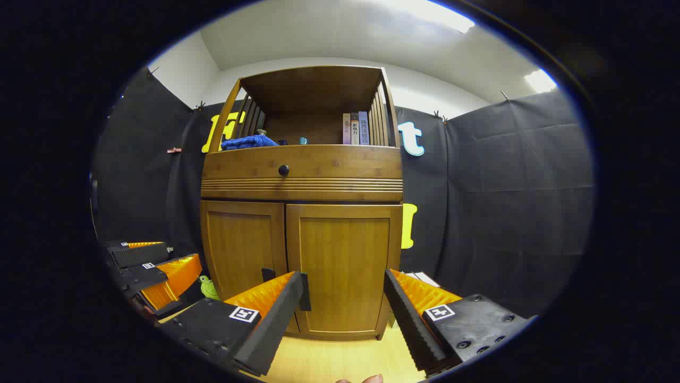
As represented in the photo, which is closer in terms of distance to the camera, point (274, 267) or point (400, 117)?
point (274, 267)

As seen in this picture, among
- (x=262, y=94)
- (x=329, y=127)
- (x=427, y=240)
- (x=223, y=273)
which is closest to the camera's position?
(x=223, y=273)

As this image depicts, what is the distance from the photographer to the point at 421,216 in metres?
0.981

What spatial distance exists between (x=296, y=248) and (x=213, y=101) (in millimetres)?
1517

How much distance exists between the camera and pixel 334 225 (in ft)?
1.250

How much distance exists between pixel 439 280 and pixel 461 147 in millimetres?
1086

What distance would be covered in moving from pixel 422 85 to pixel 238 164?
161.6cm

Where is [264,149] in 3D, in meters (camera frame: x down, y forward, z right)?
(-0.134, 0.393, -0.195)

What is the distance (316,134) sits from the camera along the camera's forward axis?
2.598 feet

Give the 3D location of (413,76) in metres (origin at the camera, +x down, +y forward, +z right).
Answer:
(-1.263, 1.112, 0.678)

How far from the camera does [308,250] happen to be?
0.375m

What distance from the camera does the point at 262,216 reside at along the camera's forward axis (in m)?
0.377

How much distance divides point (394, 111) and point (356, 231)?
397 millimetres

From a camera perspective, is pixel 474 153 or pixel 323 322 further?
pixel 474 153

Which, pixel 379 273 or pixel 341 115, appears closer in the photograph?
pixel 379 273

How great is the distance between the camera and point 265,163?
1.275 feet

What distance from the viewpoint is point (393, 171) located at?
1.296 ft

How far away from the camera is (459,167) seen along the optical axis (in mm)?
956

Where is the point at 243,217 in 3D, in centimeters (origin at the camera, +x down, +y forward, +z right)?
(6.3, 37.3, -24.3)

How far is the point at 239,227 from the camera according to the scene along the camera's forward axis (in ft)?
1.215

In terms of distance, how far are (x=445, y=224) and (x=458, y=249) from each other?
230 millimetres

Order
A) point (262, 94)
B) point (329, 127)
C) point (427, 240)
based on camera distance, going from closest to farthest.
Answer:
point (262, 94) < point (329, 127) < point (427, 240)

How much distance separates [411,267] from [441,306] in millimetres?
1081
